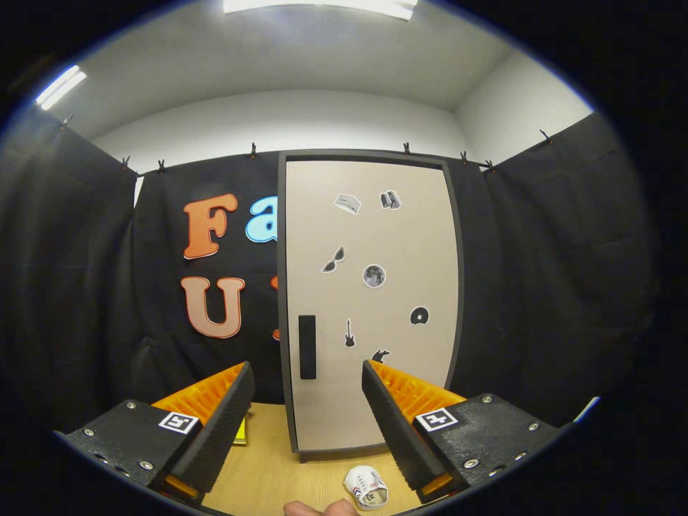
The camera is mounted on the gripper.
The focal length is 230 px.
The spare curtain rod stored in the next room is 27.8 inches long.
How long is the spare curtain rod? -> 27.8 inches
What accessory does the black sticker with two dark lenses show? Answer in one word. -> Sunglasses
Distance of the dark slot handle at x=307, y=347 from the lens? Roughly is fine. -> roughly 366 millimetres
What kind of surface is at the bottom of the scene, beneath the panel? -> A light wooden surface
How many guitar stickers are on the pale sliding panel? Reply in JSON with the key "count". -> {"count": 1}
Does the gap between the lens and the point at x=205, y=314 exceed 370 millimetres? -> yes
